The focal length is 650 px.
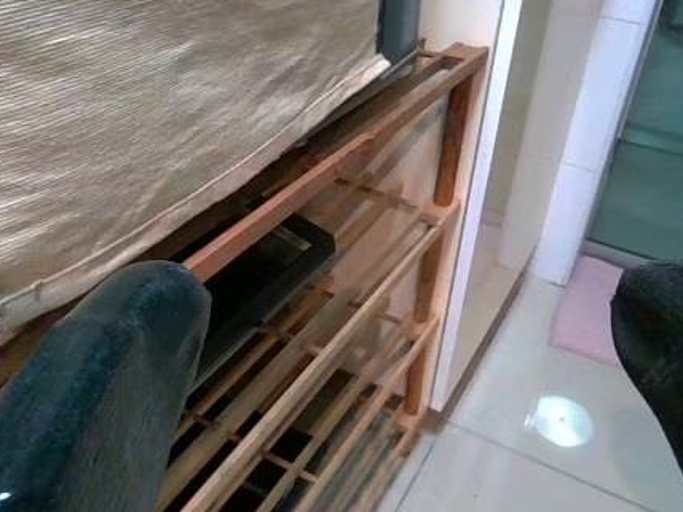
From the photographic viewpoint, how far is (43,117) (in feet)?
0.759

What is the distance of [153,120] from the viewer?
10.77 inches

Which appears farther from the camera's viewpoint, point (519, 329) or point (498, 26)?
point (519, 329)

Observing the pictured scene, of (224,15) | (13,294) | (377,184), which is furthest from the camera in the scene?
(377,184)

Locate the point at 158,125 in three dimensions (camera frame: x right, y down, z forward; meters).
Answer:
(-0.079, -0.057, 0.277)

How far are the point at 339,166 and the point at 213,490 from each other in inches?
9.15

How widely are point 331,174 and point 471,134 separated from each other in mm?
312

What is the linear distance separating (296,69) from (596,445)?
2.659 ft

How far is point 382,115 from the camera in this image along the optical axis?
483 millimetres

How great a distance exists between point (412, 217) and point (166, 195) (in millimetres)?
461

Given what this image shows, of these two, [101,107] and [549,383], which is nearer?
[101,107]

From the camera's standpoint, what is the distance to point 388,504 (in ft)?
2.888

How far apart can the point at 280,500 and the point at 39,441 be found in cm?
62.3

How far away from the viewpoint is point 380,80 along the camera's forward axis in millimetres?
488

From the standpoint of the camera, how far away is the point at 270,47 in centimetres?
33.4

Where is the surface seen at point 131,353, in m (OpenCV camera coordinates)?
(-0.024, 0.011, 0.073)

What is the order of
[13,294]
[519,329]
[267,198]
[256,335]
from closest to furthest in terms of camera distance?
[13,294], [267,198], [256,335], [519,329]

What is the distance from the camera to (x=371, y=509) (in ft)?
2.865

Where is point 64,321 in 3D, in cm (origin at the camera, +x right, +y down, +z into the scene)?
(-3.3, 0.8, 7.8)

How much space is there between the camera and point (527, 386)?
1.012 metres

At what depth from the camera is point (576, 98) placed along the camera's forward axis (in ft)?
3.278

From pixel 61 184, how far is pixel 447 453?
79.8 cm

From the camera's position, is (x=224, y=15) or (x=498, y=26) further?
(x=498, y=26)
